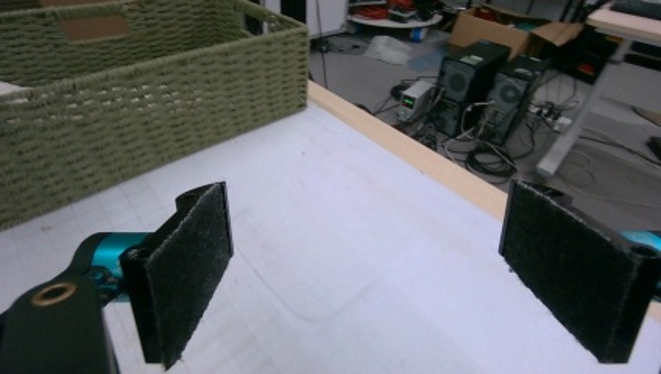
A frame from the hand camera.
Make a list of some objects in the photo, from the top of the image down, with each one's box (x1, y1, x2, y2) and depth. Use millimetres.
- green woven basket: [0, 0, 309, 228]; 359 mm
- cardboard box: [449, 5, 583, 59]; 2075 mm
- white desk: [536, 6, 661, 178]; 977 mm
- black computer tower: [437, 41, 510, 103]; 1478 mm
- black computer tower: [480, 56, 547, 145]; 1457 mm
- white power supply box: [398, 81, 435, 122]; 1653 mm
- black cable: [390, 83, 410, 101]; 2028 mm
- white desk: [0, 84, 661, 374]; 320 mm
- black computer tower: [427, 98, 479, 137]; 1628 mm
- black cable: [466, 145, 516, 178]; 1494 mm

